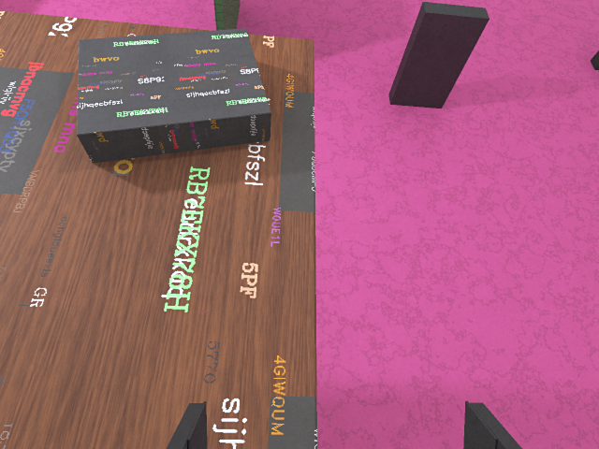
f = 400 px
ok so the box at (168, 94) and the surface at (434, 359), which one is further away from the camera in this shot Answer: The surface at (434, 359).
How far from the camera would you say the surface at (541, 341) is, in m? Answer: About 1.381 meters.
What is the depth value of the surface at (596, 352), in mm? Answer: About 1382 millimeters.
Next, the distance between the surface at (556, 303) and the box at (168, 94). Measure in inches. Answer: About 60.6 inches.
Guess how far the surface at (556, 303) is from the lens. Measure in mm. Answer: About 1460 millimeters.
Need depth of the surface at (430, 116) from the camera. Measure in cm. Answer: About 188.6 centimeters.
